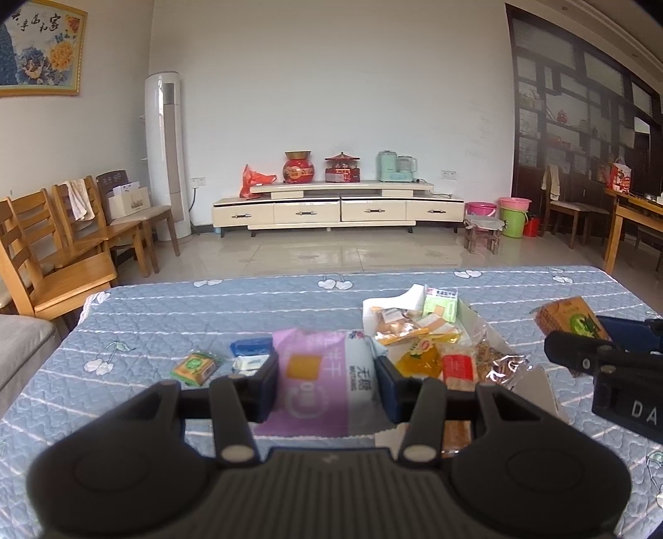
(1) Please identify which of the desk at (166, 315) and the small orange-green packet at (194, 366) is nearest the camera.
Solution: The small orange-green packet.
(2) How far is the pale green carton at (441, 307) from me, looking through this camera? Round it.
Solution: Approximately 0.5 metres.
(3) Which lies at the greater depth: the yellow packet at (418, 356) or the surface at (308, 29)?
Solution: The surface at (308, 29).
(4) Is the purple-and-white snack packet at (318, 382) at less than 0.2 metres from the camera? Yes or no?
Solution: Yes.
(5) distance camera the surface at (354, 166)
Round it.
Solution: Approximately 2.6 metres.
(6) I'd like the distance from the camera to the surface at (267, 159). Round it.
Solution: Approximately 2.7 metres.
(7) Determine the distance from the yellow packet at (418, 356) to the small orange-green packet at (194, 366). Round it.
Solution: Approximately 0.3 metres.
